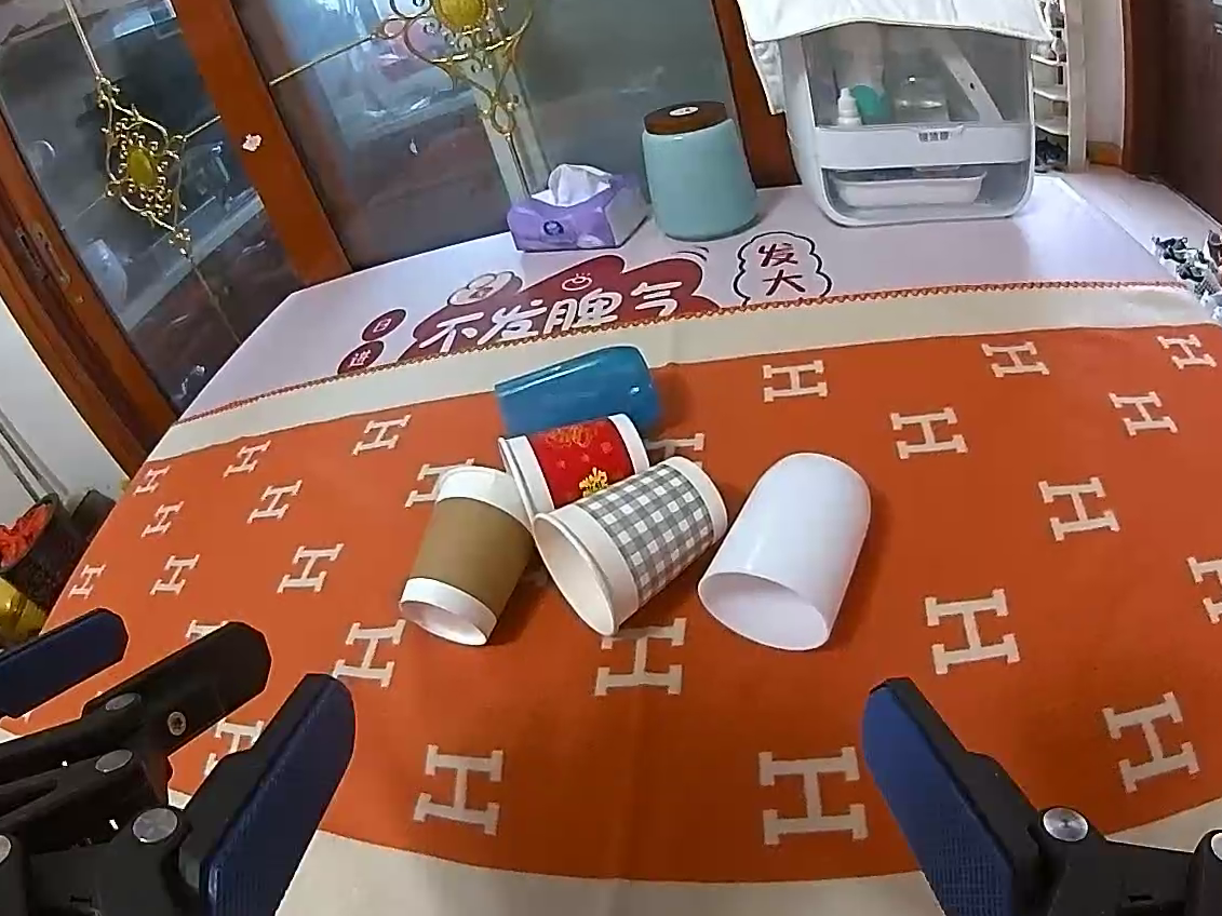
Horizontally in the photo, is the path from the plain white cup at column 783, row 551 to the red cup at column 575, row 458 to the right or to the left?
left

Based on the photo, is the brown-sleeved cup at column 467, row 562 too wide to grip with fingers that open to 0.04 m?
yes

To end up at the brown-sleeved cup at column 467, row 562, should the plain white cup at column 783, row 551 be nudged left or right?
left

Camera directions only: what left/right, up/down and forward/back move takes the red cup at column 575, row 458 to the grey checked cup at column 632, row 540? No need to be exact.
right by 0.03 m, down by 0.04 m, back by 0.06 m

